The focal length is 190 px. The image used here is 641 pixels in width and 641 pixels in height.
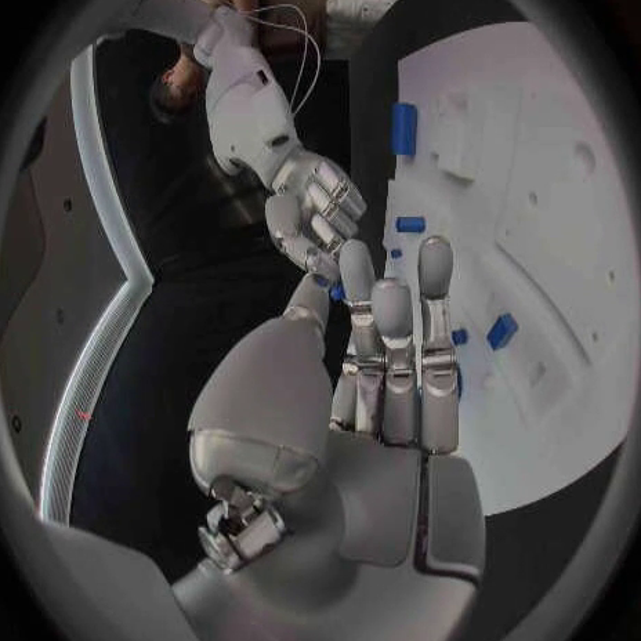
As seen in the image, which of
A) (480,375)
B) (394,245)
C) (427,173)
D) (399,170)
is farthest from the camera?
(394,245)

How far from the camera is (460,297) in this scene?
0.553ft

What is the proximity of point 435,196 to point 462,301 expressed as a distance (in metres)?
0.11

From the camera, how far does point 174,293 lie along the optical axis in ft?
3.26

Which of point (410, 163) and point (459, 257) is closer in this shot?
point (459, 257)

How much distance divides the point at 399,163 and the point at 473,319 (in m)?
0.22

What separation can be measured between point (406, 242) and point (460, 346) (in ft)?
0.49

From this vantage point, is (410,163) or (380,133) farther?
(380,133)

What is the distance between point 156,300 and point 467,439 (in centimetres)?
157.2

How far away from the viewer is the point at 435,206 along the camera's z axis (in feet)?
0.61

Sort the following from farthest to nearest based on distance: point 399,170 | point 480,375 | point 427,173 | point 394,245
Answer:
point 394,245 > point 399,170 > point 427,173 > point 480,375

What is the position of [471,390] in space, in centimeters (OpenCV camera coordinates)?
(16.1, 5.9, 15.5)

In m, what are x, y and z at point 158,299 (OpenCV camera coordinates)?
(-1.130, -0.120, 1.009)

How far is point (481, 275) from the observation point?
13.5cm

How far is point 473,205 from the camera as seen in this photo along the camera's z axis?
131 mm

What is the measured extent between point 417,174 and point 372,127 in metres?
0.22

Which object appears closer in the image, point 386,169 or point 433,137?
point 433,137

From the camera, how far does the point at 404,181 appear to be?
0.24 m

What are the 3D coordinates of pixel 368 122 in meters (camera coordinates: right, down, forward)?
(0.112, -0.372, 0.335)

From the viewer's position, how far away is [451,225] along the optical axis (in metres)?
0.17

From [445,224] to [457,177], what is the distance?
0.05 metres

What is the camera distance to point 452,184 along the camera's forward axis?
0.497ft

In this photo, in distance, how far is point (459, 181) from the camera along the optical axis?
0.14 m
